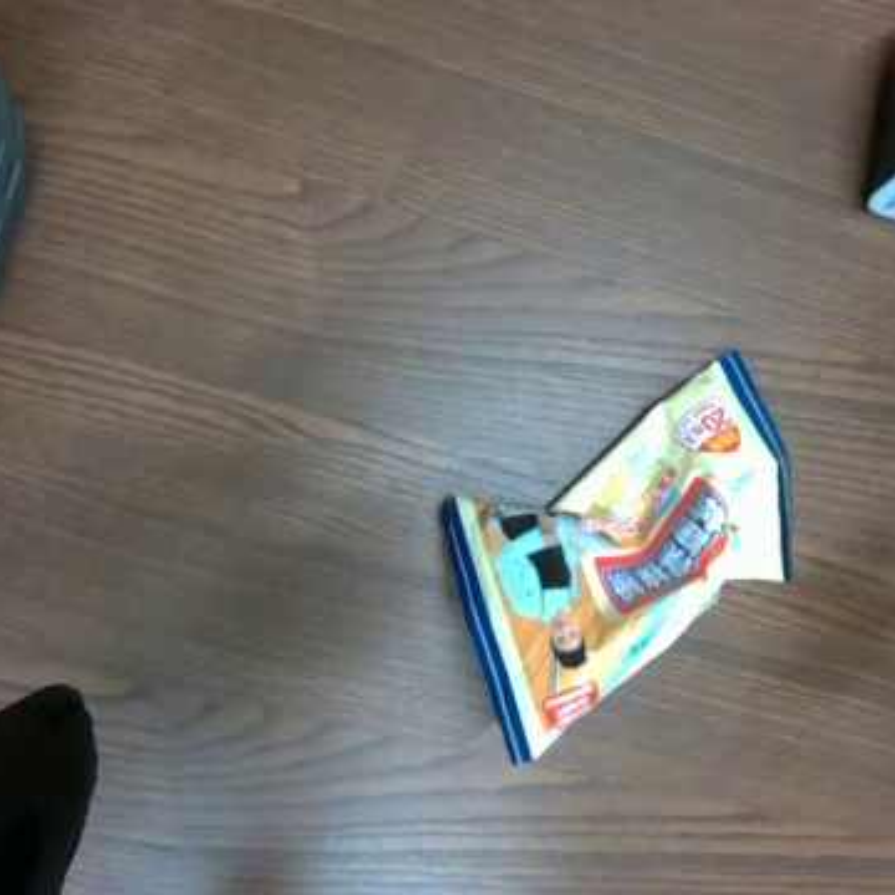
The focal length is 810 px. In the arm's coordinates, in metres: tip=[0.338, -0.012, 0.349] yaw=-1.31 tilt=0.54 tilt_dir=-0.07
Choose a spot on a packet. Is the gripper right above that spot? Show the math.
Packet: at (592, 573)
Where the gripper would land: (376, 543)
Gap right in the picture ≈ 0.108 m
Gap up in the picture ≈ -0.012 m
Picture right, in the arm's axes = (cos(yaw), sin(yaw)) = (cos(-1.31), sin(-1.31)) = (0.258, -0.966)
Picture up, in the arm's axes = (-sin(yaw), cos(yaw)) = (0.966, 0.258)
Move = gap right · picture right + gap up · picture up = 0.108 · (0.258, -0.966) + (-0.012) · (0.966, 0.258) = (0.016, -0.107) m
Goal = tip + move = (0.338, -0.012) + (0.016, -0.107) = (0.354, -0.119) m
Distance to move = √(0.016² + (-0.107)²) = 0.108 m
Lined up (within 0.02 m)? 0.108 ≥ 0.02, so no
